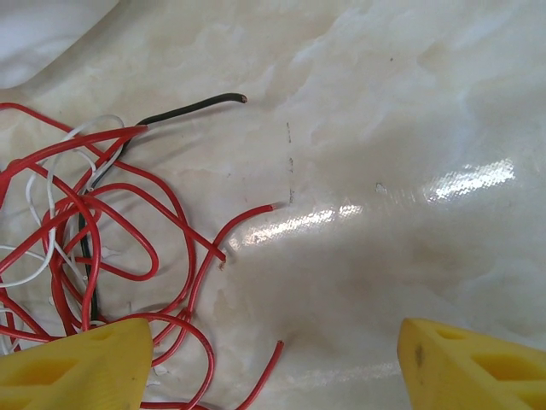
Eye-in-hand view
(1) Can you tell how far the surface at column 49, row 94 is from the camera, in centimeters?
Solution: 19.9 centimeters
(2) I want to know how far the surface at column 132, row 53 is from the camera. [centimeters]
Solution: 18.1 centimeters
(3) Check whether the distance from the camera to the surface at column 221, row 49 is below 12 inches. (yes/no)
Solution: yes
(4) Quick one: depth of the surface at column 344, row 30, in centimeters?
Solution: 14.8 centimeters
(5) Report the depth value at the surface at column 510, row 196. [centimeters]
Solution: 13.2 centimeters
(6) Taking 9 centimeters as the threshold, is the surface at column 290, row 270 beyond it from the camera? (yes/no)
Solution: yes
